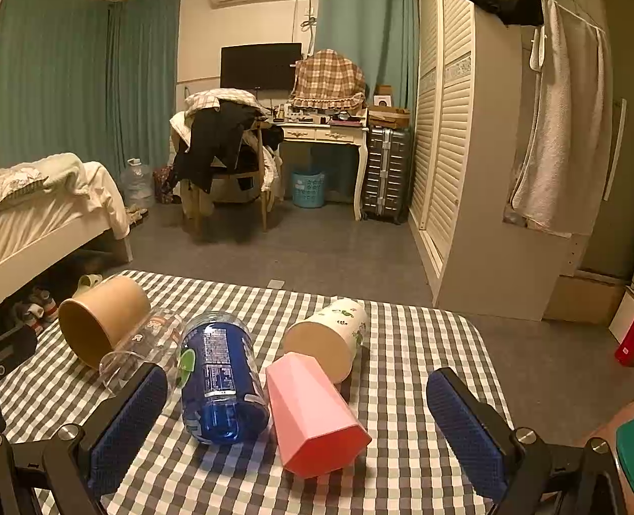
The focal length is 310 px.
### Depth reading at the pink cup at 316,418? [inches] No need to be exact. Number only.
8

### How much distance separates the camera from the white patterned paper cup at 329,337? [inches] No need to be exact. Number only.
11

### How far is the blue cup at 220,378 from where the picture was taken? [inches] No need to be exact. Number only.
8

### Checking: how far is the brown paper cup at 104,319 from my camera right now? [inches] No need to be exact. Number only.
10

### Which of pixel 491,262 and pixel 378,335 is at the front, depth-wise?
pixel 378,335

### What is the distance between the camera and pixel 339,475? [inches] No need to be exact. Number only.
8

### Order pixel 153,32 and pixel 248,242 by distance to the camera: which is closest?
pixel 248,242

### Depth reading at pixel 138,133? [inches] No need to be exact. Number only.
114

